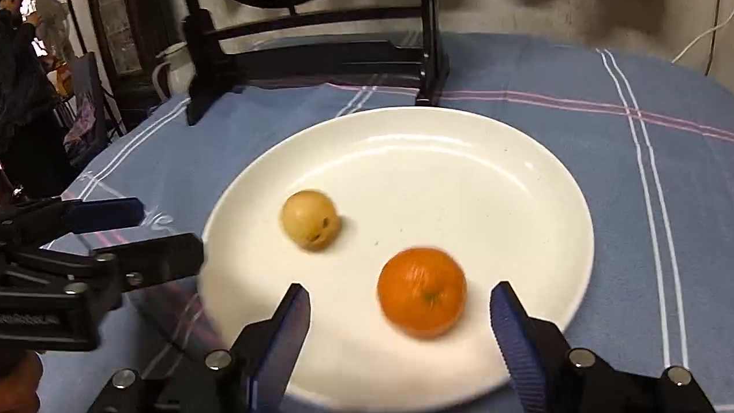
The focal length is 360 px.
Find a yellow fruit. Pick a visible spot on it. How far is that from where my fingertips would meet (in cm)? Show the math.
Where the fingertips would meet: at (405, 296), depth ≈ 12.9 cm
Yellow fruit: at (312, 221), depth ≈ 22.1 cm
Forward = object depth - fingertip depth = 22.1 - 12.9 = 9.2 cm
Right of the fingertips ≈ -5.8 cm
Down from the fingertips ≈ -2.2 cm
Straight-line distance = √(forward² + right² + down²) = √(9.2² + (-5.8)² + (-2.2)²) = 11.1 cm
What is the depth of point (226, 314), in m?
0.18
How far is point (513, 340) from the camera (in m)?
0.09
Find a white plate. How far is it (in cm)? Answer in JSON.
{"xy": [459, 183], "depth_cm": 27.0}
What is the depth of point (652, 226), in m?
0.21
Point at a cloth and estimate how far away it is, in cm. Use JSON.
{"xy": [693, 295], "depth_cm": 16.5}
